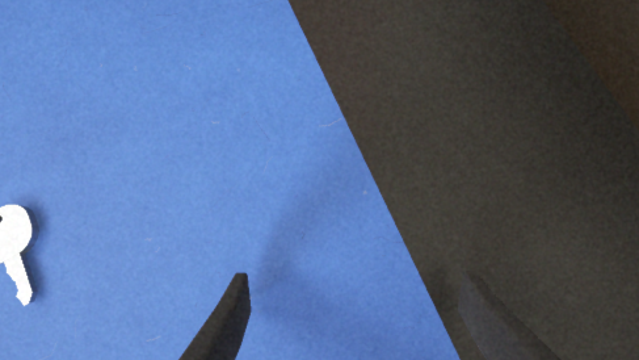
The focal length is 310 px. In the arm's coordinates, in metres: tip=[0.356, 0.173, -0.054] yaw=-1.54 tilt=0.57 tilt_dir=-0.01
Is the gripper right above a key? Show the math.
Key: at (12, 245)
Going straight down, the gripper lands at: (351, 288)
Error right in the image ≈ -0.143 m
Error up in the image ≈ 0.018 m
Image right, in the arm's axes = (cos(yaw), sin(yaw)) = (cos(-1.54), sin(-1.54)) = (0.031, -1.000)
Image up, in the arm's axes = (-sin(yaw), cos(yaw)) = (1.000, 0.031)
Move = error right * image right + error up * image up = -0.143 * (0.031, -1.000) + 0.018 * (1.000, 0.031) = (0.014, 0.144) m
New position = tip + move = (0.356, 0.173) + (0.014, 0.144) = (0.370, 0.317) m
Length of the move = sqrt(0.014^2 + 0.144^2) = 0.145 m
Lined up (within 0.02 m)? 0.145 >= 0.02, so no
